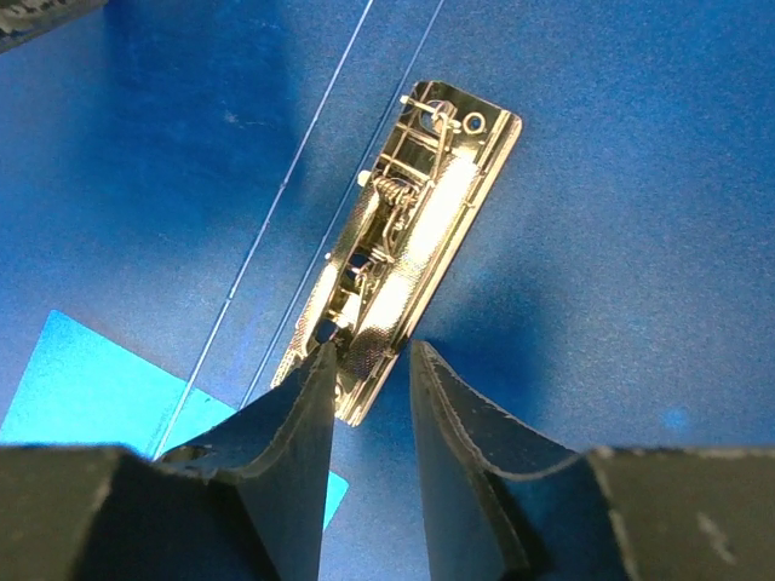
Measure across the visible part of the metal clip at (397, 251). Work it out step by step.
Actual span ~ 3.1 cm
Endpoints: (346, 224), (442, 276)
Span in the image = sqrt((442 - 346)**2 + (276 - 224)**2) = 109 px
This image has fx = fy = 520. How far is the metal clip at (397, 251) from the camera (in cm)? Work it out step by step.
Depth = focal length * actual span / span in the image = 520 * 3.1 / 109 = 14.8 cm
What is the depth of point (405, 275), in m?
0.149
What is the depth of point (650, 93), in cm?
13.6
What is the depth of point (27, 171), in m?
0.173
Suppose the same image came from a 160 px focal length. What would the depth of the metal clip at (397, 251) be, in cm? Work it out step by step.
Depth = focal length * actual span / span in the image = 160 * 3.1 / 109 = 4.6 cm
